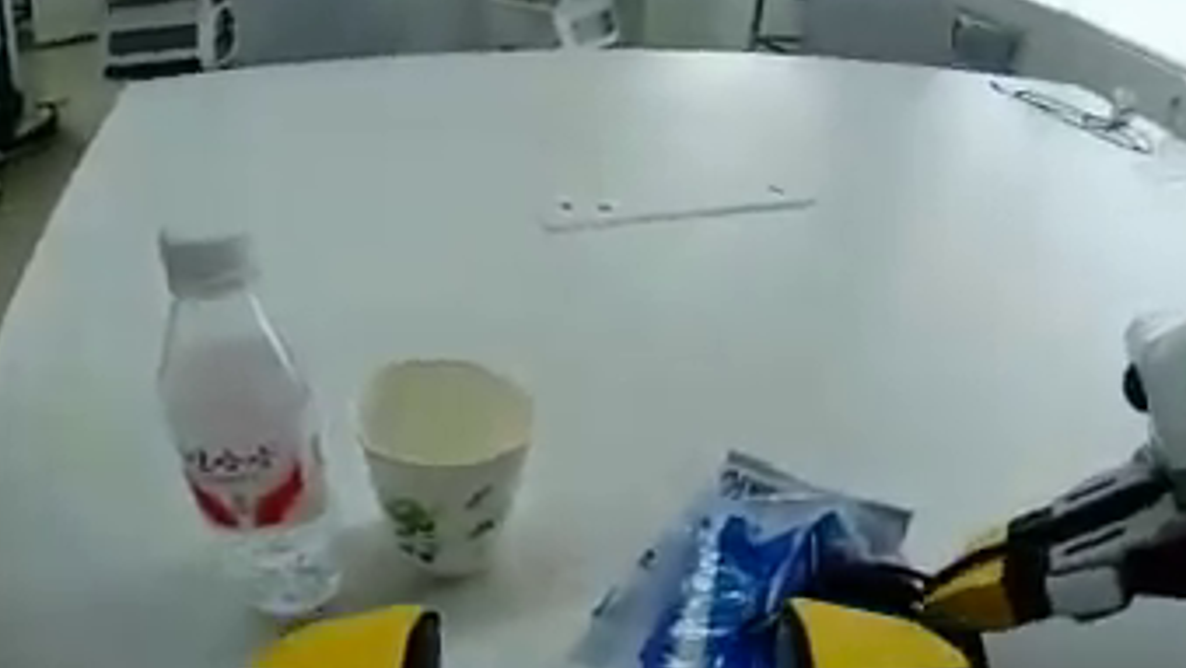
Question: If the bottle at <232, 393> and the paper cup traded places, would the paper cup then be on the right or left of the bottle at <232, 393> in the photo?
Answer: left

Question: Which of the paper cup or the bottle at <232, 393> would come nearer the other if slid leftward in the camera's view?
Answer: the paper cup

